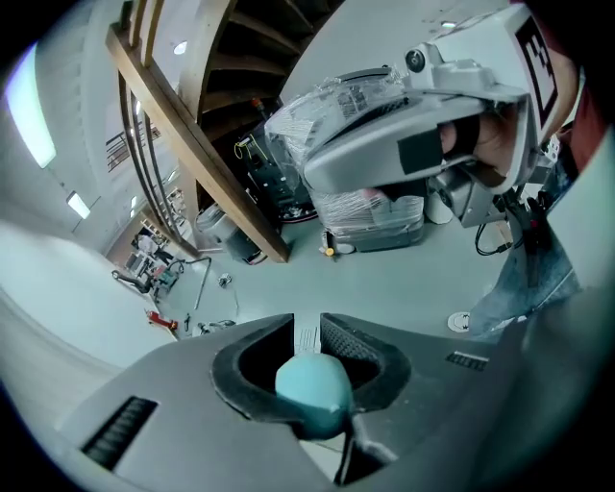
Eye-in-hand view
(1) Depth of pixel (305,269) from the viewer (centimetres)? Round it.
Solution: 126 cm
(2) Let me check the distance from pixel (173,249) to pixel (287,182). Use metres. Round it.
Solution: 4.04 m
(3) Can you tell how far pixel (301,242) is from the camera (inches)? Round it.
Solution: 59 in
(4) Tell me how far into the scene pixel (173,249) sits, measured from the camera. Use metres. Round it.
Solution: 2.98 m
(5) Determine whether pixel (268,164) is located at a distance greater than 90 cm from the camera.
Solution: yep
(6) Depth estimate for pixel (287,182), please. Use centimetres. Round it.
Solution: 83 cm
